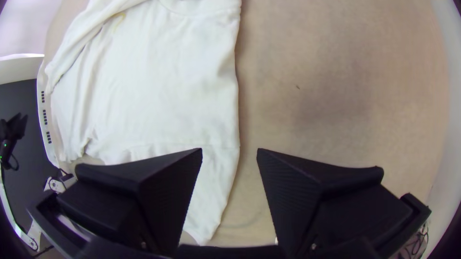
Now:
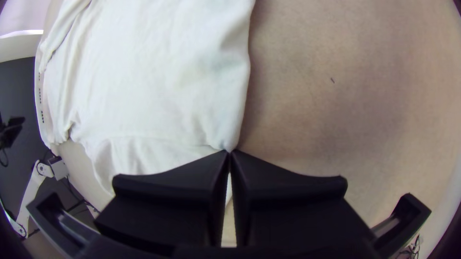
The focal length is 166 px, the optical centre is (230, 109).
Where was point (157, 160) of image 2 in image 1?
hidden
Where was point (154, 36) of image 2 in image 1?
[164, 64]
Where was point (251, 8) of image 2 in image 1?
[234, 41]
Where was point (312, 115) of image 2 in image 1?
[285, 113]
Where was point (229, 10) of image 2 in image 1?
[219, 44]
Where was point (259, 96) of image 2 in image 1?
[245, 104]
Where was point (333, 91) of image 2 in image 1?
[300, 94]
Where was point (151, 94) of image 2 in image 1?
[166, 109]
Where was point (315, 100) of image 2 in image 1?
[286, 103]
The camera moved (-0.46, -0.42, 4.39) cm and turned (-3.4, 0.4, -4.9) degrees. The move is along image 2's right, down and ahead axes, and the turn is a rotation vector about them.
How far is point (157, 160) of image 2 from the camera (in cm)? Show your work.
In image 1: hidden, so can't triangulate
Estimated depth ≈ 13.0 cm
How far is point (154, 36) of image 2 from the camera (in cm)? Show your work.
In image 1: (164, 64)
Lens distortion: too large to triangulate
Estimated depth ≈ 11.3 cm
